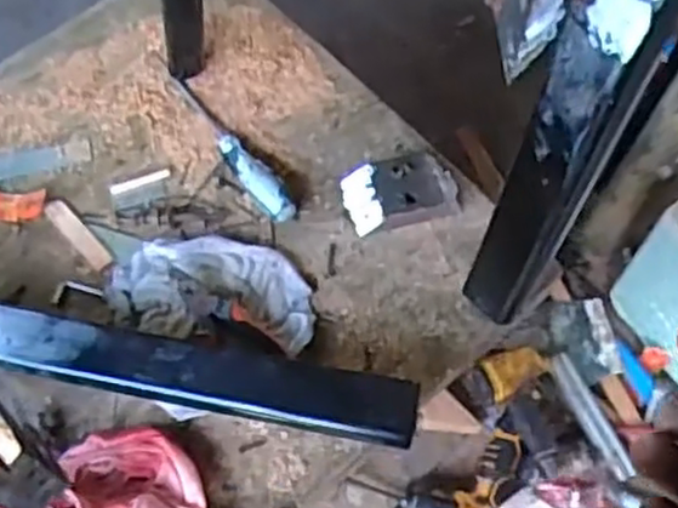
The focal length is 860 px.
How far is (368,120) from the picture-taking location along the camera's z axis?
0.886 meters

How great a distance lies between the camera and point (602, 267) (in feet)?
4.597

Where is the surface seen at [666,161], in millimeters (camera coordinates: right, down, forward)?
(430, -121, 1158)

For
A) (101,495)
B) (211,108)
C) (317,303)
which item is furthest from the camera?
(211,108)

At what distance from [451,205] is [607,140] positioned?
0.976 ft

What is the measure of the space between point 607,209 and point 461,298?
2.057 ft

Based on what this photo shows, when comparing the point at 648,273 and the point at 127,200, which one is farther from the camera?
the point at 648,273

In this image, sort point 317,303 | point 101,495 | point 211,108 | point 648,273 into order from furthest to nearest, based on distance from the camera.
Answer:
point 648,273
point 211,108
point 317,303
point 101,495

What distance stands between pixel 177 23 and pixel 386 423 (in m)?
0.421

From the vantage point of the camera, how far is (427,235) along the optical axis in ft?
2.718

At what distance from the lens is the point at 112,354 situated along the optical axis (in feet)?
2.290

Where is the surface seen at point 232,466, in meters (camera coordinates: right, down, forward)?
(-0.089, 0.177, 0.716)

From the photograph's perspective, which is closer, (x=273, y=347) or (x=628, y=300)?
(x=273, y=347)

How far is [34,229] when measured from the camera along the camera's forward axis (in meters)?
0.809

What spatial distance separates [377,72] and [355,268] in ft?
3.074

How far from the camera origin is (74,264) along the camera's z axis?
801 mm

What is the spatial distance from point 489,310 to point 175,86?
39.7cm

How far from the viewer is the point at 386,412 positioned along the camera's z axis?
679 millimetres

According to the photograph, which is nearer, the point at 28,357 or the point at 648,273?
the point at 28,357

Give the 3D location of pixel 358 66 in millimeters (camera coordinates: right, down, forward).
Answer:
(37, -367, 1691)

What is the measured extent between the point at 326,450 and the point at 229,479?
85 mm

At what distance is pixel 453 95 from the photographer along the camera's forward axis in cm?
158.5

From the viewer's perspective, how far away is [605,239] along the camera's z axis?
137.8cm
